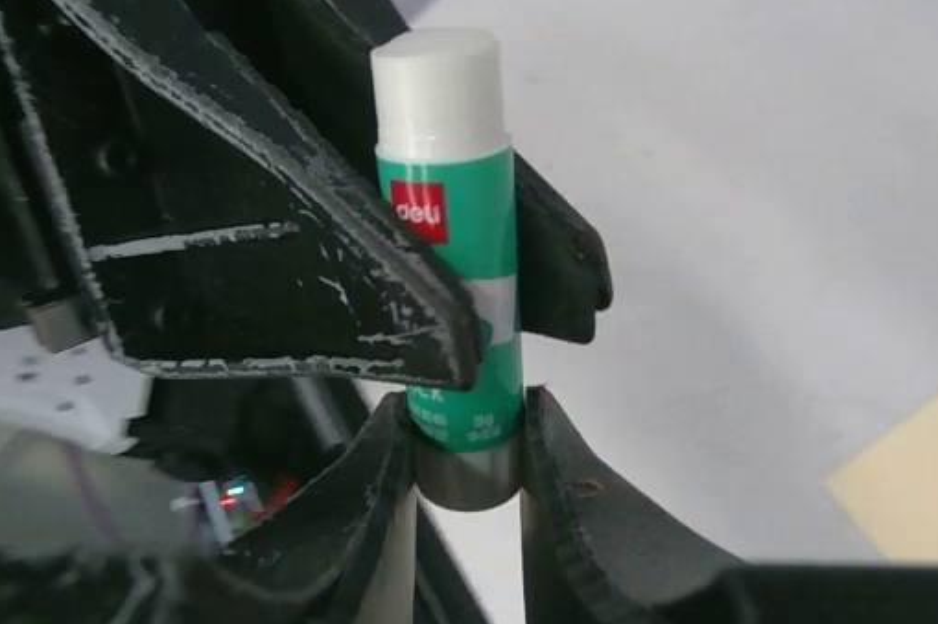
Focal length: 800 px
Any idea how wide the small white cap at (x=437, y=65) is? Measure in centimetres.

1.8 cm

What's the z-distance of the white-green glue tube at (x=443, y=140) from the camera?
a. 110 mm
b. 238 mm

a

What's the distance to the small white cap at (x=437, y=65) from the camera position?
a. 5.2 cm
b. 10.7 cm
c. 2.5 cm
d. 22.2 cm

b

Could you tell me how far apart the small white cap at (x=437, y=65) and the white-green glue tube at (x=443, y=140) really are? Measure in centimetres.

1.0 cm

